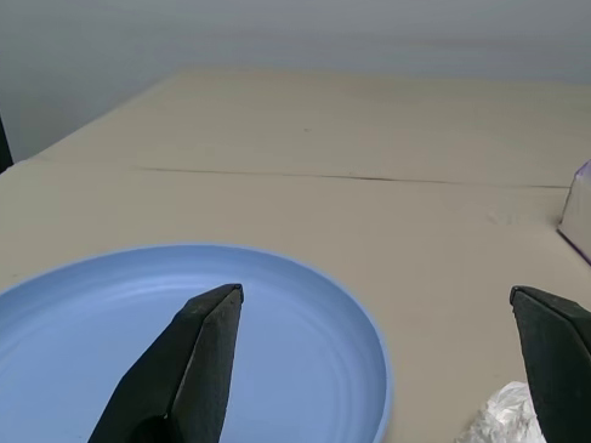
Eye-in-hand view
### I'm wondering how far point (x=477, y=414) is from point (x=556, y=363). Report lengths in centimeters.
approx. 10.1cm

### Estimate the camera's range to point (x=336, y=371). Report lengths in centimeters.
approx. 20.2cm

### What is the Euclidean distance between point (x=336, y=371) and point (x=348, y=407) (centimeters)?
approx. 2.0cm

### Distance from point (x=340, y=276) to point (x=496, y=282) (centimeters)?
approx. 9.9cm

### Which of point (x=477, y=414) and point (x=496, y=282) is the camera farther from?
point (x=496, y=282)

